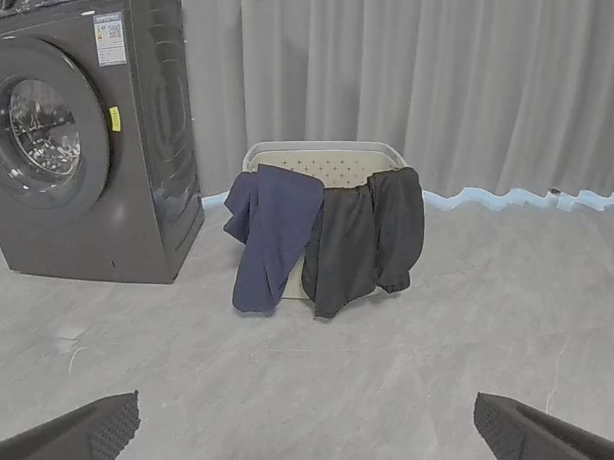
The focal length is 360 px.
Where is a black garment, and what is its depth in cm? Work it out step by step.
Pixel: (368, 233)
Edges: (304, 260), (423, 224)
Size in pixels = sqrt((423 - 304)^2 + (260 - 224)^2) = 124 px
Physical size ≈ 27.6 cm
Depth = focal length * physical size / size in pixels = 360 * 27.6 / 124 = 80.1 cm
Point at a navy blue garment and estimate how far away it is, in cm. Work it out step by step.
Pixel: (275, 203)
Edges: (225, 225), (302, 253)
Size in pixels = sqrt((302 - 225)^2 + (253 - 225)^2) = 82 px
Physical size ≈ 18.6 cm
Depth = focal length * physical size / size in pixels = 360 * 18.6 / 82 = 81.7 cm
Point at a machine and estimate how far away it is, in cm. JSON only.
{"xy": [62, 62], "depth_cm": 66.5}
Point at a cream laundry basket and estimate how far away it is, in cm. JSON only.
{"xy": [340, 162], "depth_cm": 101.0}
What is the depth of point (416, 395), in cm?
68.1
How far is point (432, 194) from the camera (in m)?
1.507
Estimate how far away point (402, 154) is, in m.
1.361
